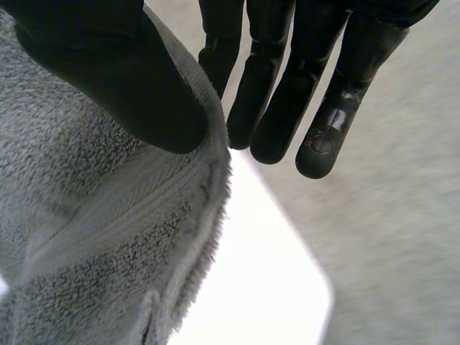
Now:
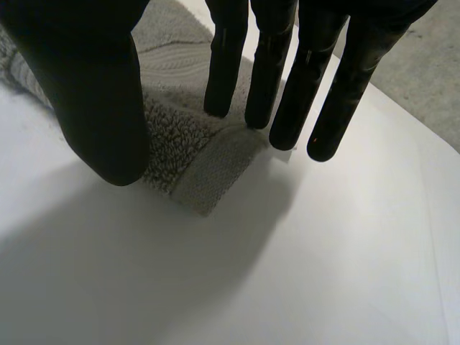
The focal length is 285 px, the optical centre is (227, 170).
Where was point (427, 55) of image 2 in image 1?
[333, 182]
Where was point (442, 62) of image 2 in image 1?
[342, 190]
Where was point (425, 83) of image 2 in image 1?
[331, 201]
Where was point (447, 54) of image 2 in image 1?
[345, 185]
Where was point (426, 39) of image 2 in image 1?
[333, 171]
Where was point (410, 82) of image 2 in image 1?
[321, 197]
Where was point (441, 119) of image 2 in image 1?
[341, 229]
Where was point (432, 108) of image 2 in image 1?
[335, 220]
